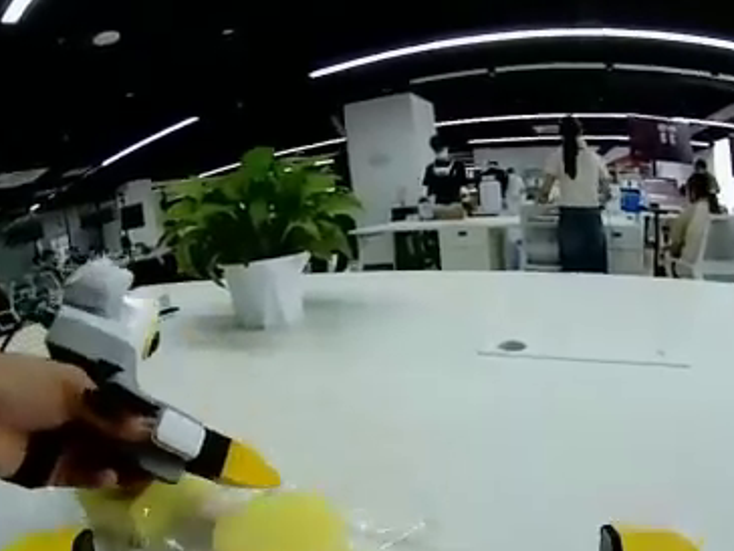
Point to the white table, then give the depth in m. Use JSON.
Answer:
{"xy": [607, 436], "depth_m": 0.311}

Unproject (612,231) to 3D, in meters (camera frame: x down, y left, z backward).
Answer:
(-0.369, -1.694, -2.605)

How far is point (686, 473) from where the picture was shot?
9.29 inches

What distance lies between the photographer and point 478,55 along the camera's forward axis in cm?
429.3

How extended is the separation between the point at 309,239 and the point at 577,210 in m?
2.314

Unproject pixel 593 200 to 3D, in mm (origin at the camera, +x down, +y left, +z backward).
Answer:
(-529, -1449, -2441)

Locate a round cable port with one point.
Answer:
(513, 348)

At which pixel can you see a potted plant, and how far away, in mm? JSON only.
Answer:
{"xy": [265, 255], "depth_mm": 740}

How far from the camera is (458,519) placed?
0.244m

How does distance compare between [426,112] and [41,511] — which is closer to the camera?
[41,511]

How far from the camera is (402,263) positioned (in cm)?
421.8

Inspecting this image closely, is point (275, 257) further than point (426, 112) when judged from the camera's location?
No

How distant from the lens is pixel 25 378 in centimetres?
17.3

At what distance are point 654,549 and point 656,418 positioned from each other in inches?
13.22

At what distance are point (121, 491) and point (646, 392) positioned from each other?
496 millimetres

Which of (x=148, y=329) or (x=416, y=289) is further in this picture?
(x=416, y=289)

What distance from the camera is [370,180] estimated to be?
222.31 inches

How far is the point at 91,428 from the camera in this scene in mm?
206

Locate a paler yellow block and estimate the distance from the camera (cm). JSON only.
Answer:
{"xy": [138, 511], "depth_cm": 22.4}

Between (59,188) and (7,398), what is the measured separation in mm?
6456

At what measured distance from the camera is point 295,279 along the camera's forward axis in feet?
2.574
